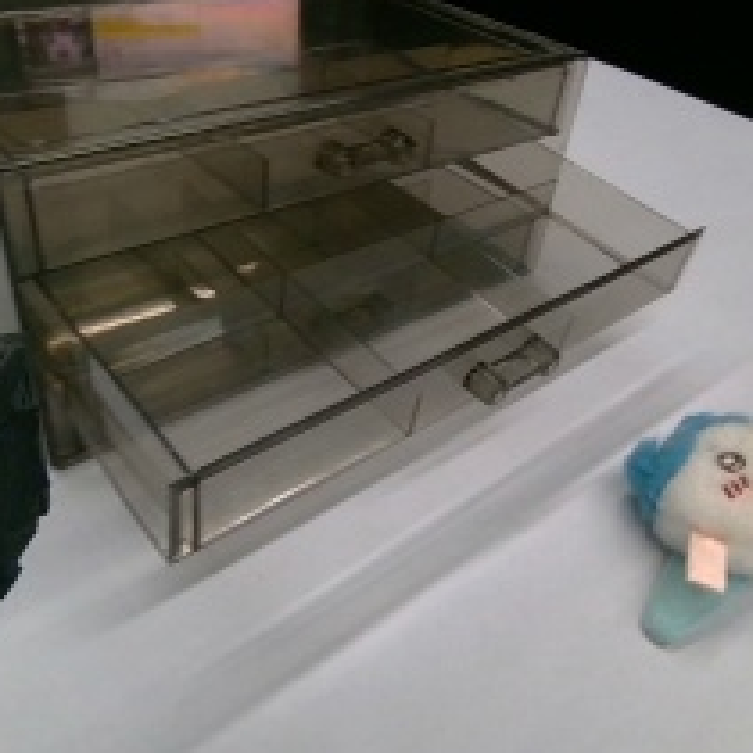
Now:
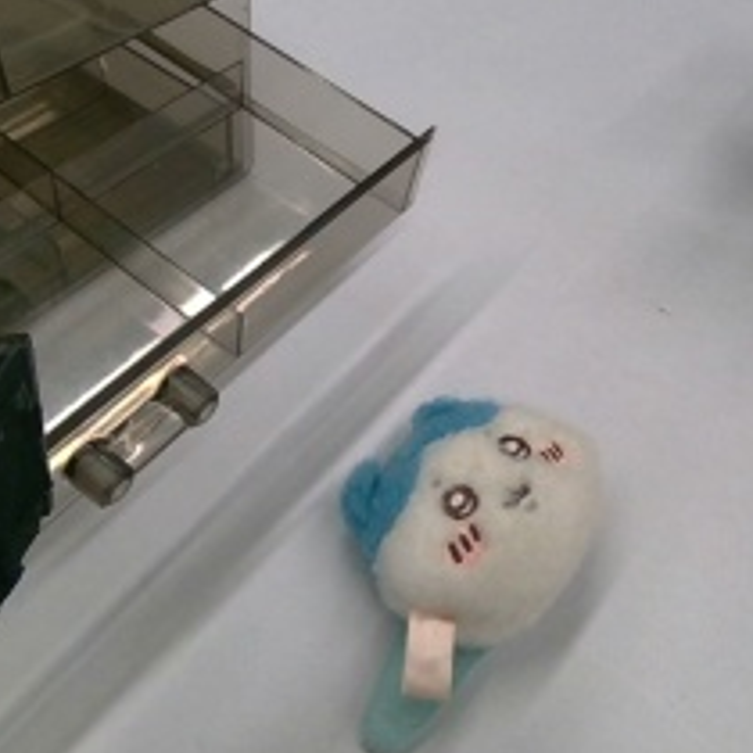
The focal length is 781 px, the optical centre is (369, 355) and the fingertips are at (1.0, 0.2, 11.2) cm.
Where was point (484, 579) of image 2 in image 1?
[752, 512]
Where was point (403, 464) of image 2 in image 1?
[682, 437]
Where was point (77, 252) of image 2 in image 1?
[424, 289]
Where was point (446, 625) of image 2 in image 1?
[719, 545]
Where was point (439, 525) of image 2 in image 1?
[715, 473]
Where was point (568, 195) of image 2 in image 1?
out of view
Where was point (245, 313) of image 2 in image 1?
[573, 315]
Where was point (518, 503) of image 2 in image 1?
out of view
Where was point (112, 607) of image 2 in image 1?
[450, 512]
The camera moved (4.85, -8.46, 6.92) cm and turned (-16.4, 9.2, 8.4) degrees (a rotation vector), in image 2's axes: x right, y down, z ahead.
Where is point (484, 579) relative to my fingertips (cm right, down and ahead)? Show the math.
Same point in image 1: (752, 512)
Lens distortion: small
Without the rotation = (752, 512) rotated by (16.4, -9.2, -8.4) degrees = (606, 239)
Shift in y = 239 - 579 = -340 px
Pixels from centre = 239 - 355 = -116 px
Depth = (focal length * move down - pixels from centre * move ahead) / shift = (781 * (-8.46) - (-116) * 6.92) / (-340) = (-6607.26 - (-802.72)) / (-340) = -5804.54 / (-340) = 17.1 cm
Right of the camera = (x - centre x) * depth / focal length = (484 - 369) * 17.1 / 781 = 2.5 cm
Down from the camera = (y - centre y) * depth / focal length = (579 - 355) * 17.1 / 781 = 4.9 cm
Offset = (right, down, depth) - fingertips = (2.5, 4.9, 17.1) - (1.0, 0.2, 11.2) = (1.5, 4.7, 5.9) cm
Would the fingertips close on that exact spot? no
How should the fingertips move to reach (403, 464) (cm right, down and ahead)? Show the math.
Same point in image 1: (682, 437)
Lens distortion: small
Without the rotation = (682, 437) rotated by (16.4, -9.2, -8.4) degrees = (540, 177)
Shift in y = 177 - 464 = -287 px
Pixels from centre = 177 - 355 = -178 px
Depth = (focal length * move down - pixels from centre * move ahead) / shift = (781 * (-8.46) - (-178) * 6.92) / (-287) = (-6607.26 - (-1231.76)) / (-287) = -5375.5 / (-287) = 18.7 cm
Right of the camera = (x - centre x) * depth / focal length = (403 - 369) * 18.7 / 781 = 0.8 cm
Down from the camera = (y - centre y) * depth / focal length = (464 - 355) * 18.7 / 781 = 2.6 cm
Offset = (right, down, depth) - fingertips = (0.8, 2.6, 18.7) - (1.0, 0.2, 11.2) = (-0.2, 2.4, 7.5) cm
Would the fingertips close on that exact spot? no
